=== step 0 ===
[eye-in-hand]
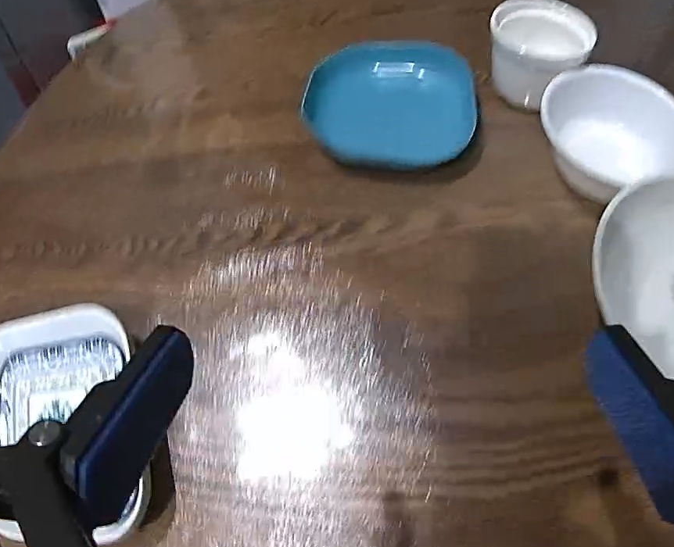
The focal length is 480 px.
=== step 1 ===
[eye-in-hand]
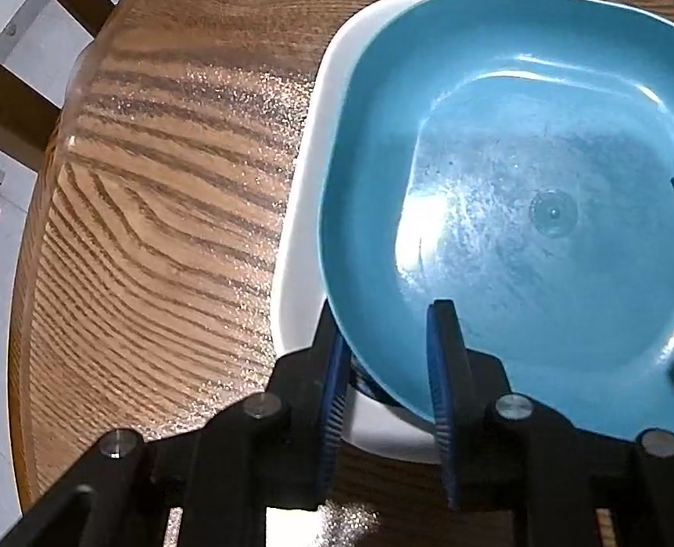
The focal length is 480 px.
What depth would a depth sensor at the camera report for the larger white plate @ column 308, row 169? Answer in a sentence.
The estimated depth of the larger white plate @ column 308, row 169 from the camera is 0.127 meters.
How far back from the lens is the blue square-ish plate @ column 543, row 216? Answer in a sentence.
Looking through the camera, the blue square-ish plate @ column 543, row 216 is about 0.127 meters away.
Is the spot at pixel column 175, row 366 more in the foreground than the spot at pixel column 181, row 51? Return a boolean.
True
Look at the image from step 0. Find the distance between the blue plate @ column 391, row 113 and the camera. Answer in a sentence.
Looking through the camera, the blue plate @ column 391, row 113 is about 0.390 meters away.
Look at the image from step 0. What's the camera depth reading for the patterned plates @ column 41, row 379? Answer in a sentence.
The patterned plates @ column 41, row 379 are at a depth of 0.310 meters.
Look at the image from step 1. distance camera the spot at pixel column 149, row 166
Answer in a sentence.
Looking through the camera, the spot at pixel column 149, row 166 is about 0.165 meters away.
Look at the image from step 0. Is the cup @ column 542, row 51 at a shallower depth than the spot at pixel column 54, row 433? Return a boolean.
False
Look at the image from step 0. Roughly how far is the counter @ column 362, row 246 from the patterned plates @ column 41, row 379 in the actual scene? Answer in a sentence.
The segment joining the counter @ column 362, row 246 and the patterned plates @ column 41, row 379 has a length of 0.267 meters.
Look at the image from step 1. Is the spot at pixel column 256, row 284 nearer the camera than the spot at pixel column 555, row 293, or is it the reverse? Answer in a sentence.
When the spot at pixel column 256, row 284 and the spot at pixel column 555, row 293 are compared by distance to the camera, the closer is the spot at pixel column 555, row 293.
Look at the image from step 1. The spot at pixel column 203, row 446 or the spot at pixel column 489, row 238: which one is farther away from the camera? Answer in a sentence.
Seen from the camera, of the spot at pixel column 203, row 446 and the spot at pixel column 489, row 238 the further one is the spot at pixel column 489, row 238.
